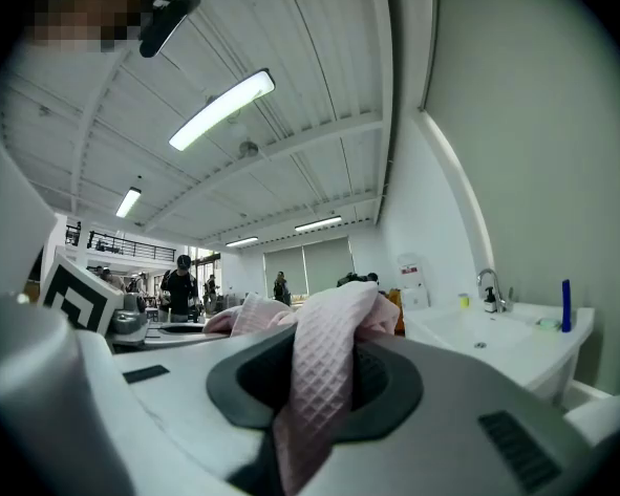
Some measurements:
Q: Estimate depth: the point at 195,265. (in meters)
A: 5.361
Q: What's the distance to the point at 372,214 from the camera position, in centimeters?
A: 453.9
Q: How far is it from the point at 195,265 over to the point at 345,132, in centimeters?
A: 645.1
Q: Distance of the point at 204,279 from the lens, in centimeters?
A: 532.3
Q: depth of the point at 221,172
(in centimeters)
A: 210.9
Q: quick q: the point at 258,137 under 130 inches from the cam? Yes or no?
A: yes
